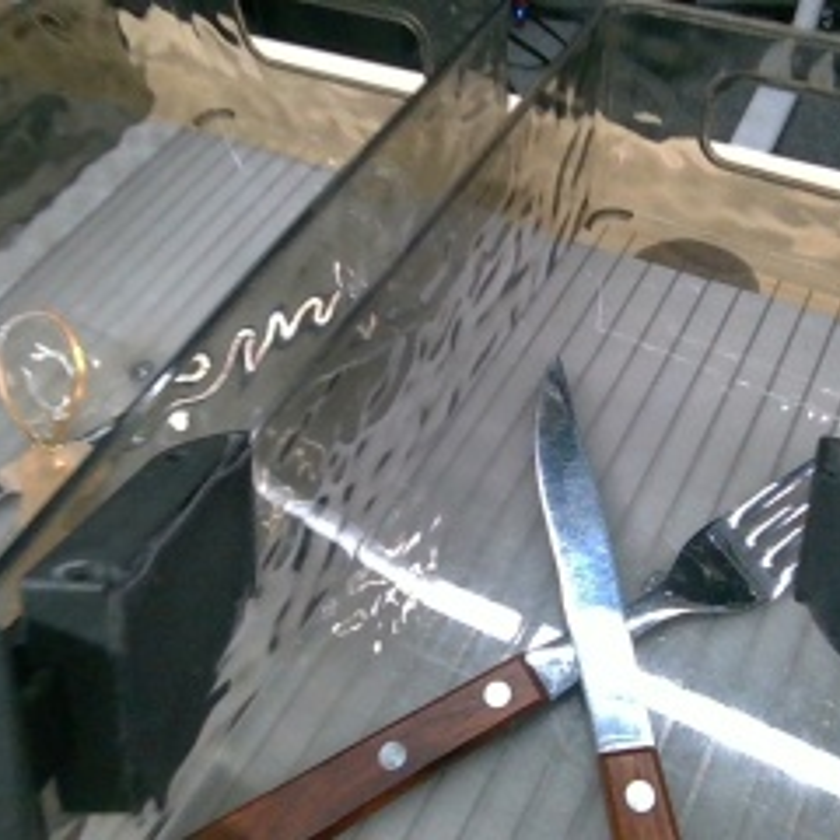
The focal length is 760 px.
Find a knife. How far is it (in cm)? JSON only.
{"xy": [617, 761], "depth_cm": 16.5}
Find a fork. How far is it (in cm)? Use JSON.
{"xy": [733, 568], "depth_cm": 19.3}
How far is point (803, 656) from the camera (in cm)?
18.3
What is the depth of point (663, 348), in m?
0.24
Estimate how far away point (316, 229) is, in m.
0.18
